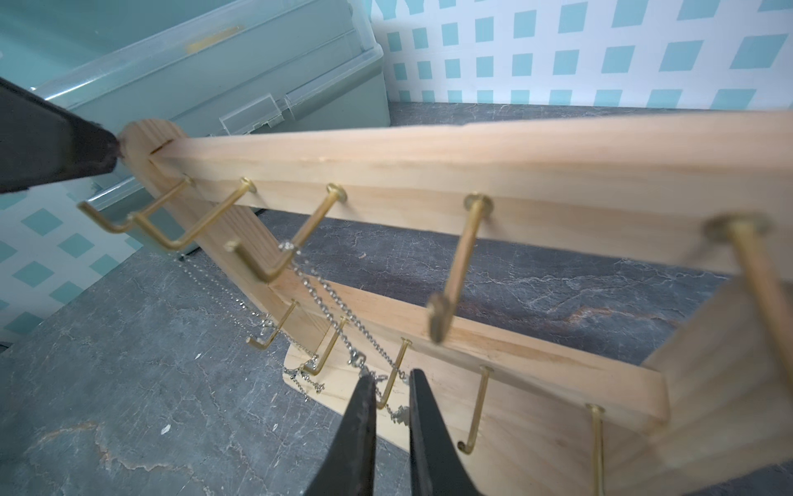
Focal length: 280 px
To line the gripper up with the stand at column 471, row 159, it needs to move 0.017 meters right.
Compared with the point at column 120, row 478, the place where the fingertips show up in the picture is higher.
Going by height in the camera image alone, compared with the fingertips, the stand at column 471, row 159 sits higher.
